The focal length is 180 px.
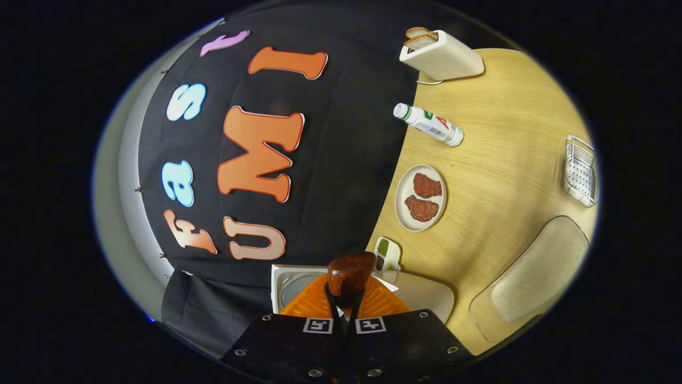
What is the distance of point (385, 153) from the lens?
25.43 inches

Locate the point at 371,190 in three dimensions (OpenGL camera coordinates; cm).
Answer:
(12.4, 2.7, -70.1)

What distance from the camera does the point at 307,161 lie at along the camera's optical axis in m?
0.596

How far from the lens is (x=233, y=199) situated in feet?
1.979

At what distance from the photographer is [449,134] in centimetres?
29.6

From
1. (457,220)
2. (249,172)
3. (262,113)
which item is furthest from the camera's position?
(249,172)

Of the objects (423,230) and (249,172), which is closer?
(423,230)

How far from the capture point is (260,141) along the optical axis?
1.708 ft

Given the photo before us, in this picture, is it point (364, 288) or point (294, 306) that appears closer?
point (294, 306)

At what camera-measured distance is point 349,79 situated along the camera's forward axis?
0.488m

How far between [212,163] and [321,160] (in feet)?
1.452

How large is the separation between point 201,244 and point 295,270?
0.743 m

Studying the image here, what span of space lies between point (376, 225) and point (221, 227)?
727 mm

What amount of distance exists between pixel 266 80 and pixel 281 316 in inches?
27.33

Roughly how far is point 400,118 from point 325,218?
54.5cm

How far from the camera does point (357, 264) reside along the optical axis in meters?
0.098

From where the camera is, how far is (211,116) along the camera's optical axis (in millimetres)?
431

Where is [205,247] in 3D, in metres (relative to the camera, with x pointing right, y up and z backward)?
(-0.776, -0.331, -0.694)

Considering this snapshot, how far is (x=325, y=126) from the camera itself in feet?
1.816

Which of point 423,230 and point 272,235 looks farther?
point 272,235

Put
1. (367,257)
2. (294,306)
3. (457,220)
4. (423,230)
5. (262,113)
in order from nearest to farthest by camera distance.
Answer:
(294,306) → (367,257) → (457,220) → (423,230) → (262,113)

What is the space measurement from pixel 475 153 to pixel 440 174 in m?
0.128

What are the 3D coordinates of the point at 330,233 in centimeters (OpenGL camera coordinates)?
(-5.4, -19.8, -76.6)
